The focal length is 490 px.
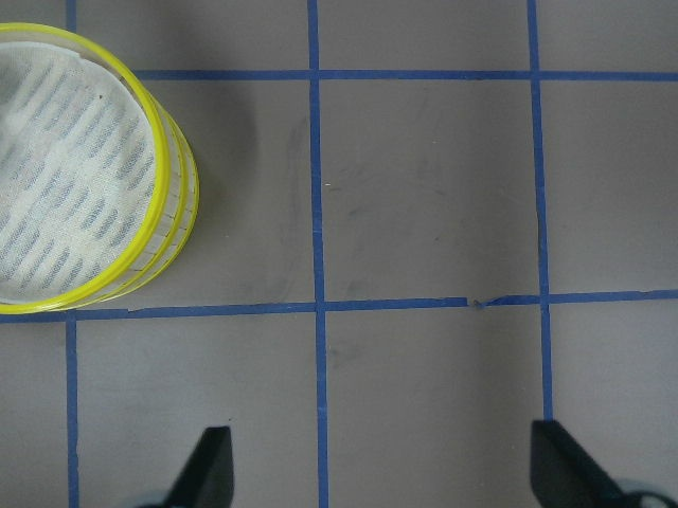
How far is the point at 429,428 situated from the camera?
1.656 ft

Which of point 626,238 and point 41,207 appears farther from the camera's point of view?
point 626,238

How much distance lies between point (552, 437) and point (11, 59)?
0.459m

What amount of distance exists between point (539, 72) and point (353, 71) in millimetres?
200

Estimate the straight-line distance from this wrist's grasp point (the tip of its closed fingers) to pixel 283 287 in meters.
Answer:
0.346

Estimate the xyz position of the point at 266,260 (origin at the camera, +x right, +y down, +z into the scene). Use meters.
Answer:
(-0.080, 0.010, 0.496)

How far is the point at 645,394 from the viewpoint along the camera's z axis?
1.720ft

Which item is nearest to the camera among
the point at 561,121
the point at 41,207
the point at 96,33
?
the point at 41,207

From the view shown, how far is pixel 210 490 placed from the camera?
0.121m

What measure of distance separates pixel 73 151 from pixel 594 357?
1.772 ft

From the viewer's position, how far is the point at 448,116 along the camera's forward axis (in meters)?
0.514

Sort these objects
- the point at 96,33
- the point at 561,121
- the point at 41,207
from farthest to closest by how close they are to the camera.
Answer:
the point at 561,121 → the point at 96,33 → the point at 41,207

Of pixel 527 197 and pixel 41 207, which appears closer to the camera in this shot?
pixel 41 207

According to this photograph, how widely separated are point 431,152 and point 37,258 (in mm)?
376

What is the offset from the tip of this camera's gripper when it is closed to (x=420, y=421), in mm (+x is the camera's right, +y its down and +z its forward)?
(66, 116, 345)

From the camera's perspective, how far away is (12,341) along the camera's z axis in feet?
1.558

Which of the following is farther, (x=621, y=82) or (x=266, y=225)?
(x=621, y=82)

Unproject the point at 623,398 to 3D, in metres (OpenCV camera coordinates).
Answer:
(0.298, 0.159, 0.522)

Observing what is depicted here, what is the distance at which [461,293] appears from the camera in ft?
1.676

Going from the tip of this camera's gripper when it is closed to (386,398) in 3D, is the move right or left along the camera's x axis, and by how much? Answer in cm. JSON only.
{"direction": "right", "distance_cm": 3.1}

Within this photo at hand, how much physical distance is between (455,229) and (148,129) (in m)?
0.307

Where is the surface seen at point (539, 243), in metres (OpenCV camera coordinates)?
(0.206, -0.007, 0.518)

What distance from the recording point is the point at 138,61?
49.0 cm

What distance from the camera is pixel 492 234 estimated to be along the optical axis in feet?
1.689

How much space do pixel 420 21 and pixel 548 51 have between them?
0.142 metres

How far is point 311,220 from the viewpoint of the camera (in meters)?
0.501

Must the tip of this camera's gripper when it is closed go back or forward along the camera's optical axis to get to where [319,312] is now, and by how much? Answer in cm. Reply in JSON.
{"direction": "forward", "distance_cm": 33.9}
